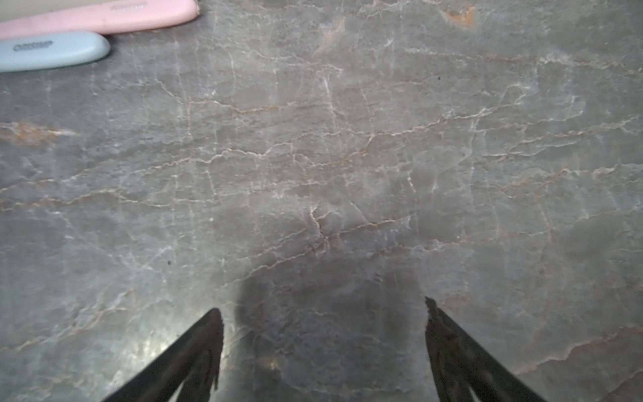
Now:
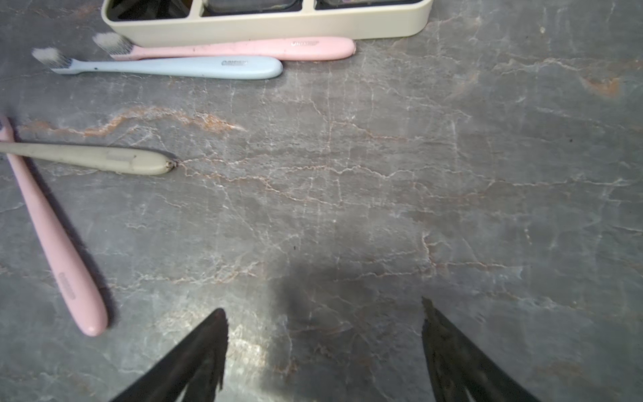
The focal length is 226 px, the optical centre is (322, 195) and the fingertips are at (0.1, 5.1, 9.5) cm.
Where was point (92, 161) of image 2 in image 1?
out of view
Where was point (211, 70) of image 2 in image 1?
[3, 61]
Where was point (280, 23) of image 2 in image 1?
out of view
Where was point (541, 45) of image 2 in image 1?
out of view
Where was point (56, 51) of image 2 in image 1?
out of view
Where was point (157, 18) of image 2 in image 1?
out of view
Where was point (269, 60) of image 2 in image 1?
[84, 35]
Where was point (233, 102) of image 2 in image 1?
[52, 100]
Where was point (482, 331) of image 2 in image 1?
[380, 290]
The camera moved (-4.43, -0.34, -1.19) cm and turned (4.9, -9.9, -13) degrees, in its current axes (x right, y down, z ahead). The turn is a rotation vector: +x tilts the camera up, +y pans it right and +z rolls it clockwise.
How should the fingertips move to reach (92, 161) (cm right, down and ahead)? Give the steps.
Match in image 1: out of view, so can't triangulate
Estimated depth ≈ 15.0 cm
Right of the camera ≈ -15.4 cm
Down from the camera ≈ -2.1 cm
Offset = (right, down, depth) - fingertips = (-15.4, -2.1, 15.0) - (0.1, 5.1, 9.5) = (-15.5, -7.2, 5.5) cm
If I closed now, would that point be between the fingertips? no
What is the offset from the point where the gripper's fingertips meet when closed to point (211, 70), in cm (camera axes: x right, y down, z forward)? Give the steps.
Match in image 1: (3, 61)
Lens distortion: small
Without the rotation = (3, 61) rotated by (-4.9, 9.9, 13) degrees = (134, 57)
Parallax in x = 134 - 211 = -77 px
Pixels from centre = 134 - 322 = -188 px
Depth = (focal length * move right - pixels from centre * move ahead) / parallax = (226 * (-4.43) - (-188) * (-1.19)) / (-77) = (-1001.18 - 223.72) / (-77) = -1224.9 / (-77) = 15.9 cm
Right of the camera ≈ -7.8 cm
Down from the camera ≈ -8.3 cm
Offset = (right, down, depth) - fingertips = (-7.8, -8.3, 15.9) - (0.1, 5.1, 9.5) = (-7.9, -13.4, 6.4) cm
If I closed now, would that point be between the fingertips? no
